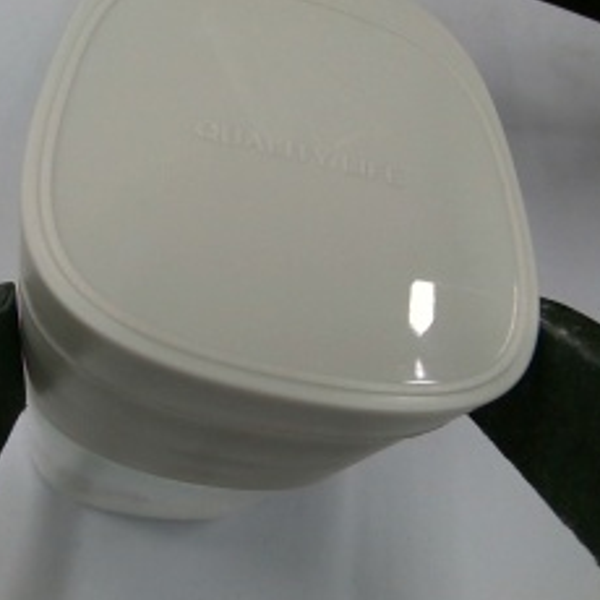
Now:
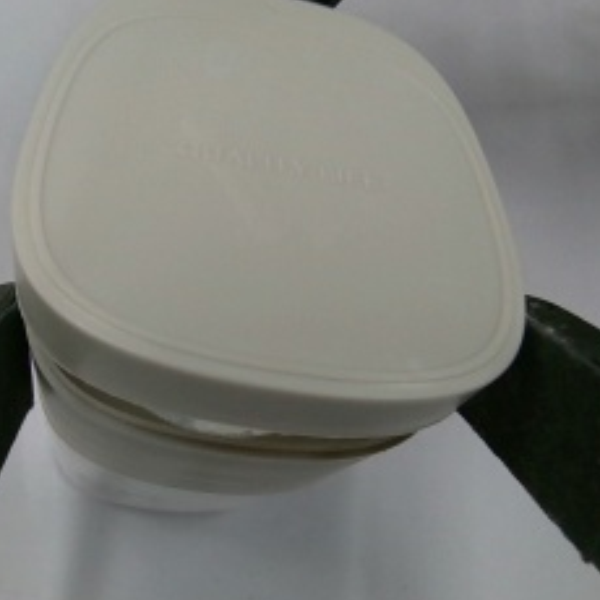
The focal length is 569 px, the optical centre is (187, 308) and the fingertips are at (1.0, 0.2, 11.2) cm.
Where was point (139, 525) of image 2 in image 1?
[115, 532]
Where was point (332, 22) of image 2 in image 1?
out of view
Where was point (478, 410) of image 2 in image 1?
[488, 413]
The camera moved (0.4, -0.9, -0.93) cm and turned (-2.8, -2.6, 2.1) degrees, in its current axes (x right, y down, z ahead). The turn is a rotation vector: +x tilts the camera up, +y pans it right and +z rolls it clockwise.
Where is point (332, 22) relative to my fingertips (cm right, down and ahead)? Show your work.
In image 1: out of view, so can't triangulate
Depth by eye ≈ 9.8 cm
Right of the camera = (x - centre x) * depth / focal length = (332 - 187) * 9.8 / 569 = 2.5 cm
Down from the camera = (y - centre y) * depth / focal length = (22 - 308) * 9.8 / 569 = -4.9 cm
From the fingertips = (right, down, depth) - fingertips = (2.5, -4.9, 9.8) - (1.0, 0.2, 11.2) = (1.5, -5.1, -1.4) cm
Between the fingers? no
